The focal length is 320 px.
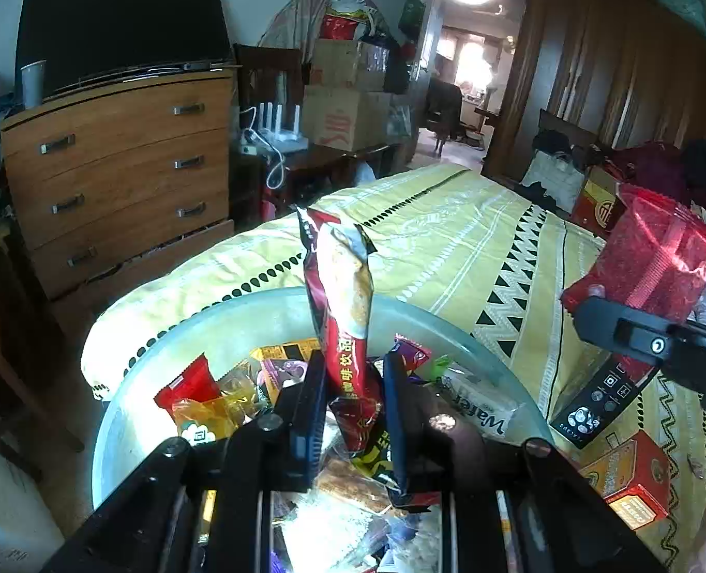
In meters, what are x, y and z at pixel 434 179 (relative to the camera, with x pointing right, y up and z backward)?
(0.278, 0.366, -1.015)

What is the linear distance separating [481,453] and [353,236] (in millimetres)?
76

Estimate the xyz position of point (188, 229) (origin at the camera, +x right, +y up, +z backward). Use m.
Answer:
(-0.588, 0.204, -1.017)

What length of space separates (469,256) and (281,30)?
1484 millimetres

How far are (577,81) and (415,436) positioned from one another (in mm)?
2305

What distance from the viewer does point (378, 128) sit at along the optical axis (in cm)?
164.6

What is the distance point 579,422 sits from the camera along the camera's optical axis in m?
0.327

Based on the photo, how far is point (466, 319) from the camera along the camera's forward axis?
50.2cm

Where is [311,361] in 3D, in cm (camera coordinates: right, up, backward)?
(-1.4, -2.5, -10.6)

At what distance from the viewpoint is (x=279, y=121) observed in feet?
4.089

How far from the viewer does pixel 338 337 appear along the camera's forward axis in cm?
10.2

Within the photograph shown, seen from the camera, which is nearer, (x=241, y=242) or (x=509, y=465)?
(x=509, y=465)

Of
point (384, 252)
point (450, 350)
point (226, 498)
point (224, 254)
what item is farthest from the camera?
point (384, 252)

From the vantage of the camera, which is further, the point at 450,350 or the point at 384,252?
the point at 384,252

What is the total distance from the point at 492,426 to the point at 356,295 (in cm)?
20.6

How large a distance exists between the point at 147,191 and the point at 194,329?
831 millimetres

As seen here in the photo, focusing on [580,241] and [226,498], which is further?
[580,241]

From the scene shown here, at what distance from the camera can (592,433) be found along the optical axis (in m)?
0.312

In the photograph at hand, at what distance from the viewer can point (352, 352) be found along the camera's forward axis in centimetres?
10.2

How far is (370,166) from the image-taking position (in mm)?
1744

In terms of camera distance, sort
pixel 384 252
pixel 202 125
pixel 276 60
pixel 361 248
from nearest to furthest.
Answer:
1. pixel 361 248
2. pixel 384 252
3. pixel 202 125
4. pixel 276 60

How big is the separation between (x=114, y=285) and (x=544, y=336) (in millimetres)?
1186

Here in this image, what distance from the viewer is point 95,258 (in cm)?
73.5
